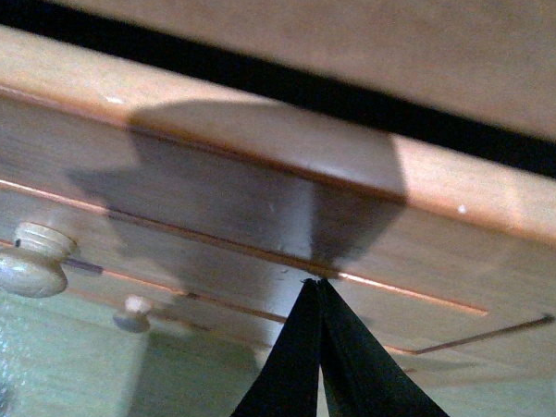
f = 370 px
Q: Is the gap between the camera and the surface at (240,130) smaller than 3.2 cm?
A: no
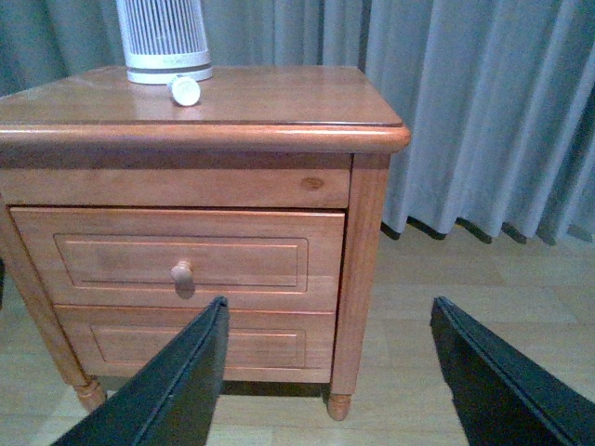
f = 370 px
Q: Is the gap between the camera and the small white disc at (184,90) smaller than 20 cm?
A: no
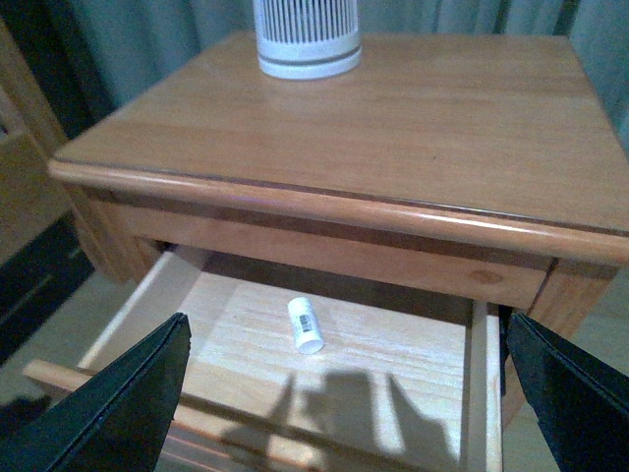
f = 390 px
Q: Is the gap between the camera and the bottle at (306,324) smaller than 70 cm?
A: yes
